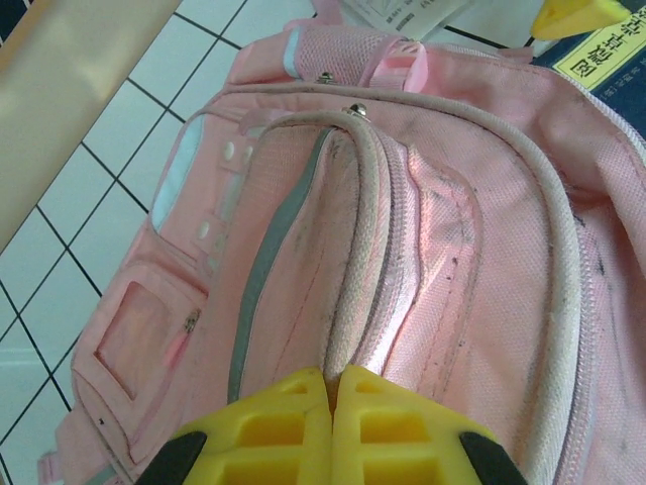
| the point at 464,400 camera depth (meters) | 0.122 |
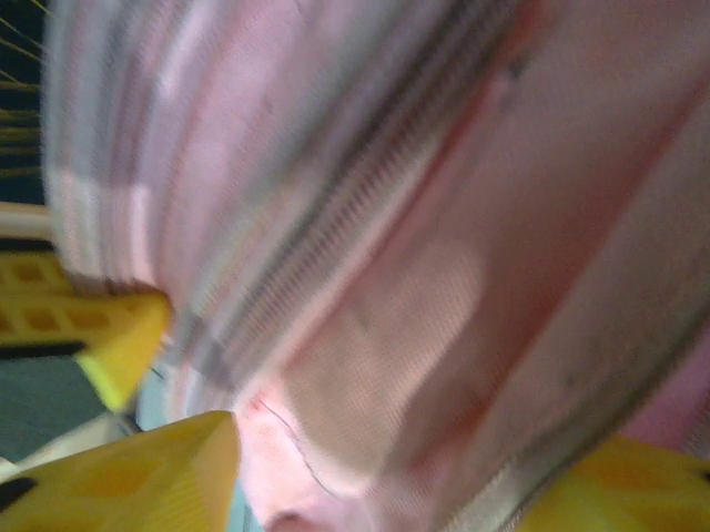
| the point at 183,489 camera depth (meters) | 0.067 |
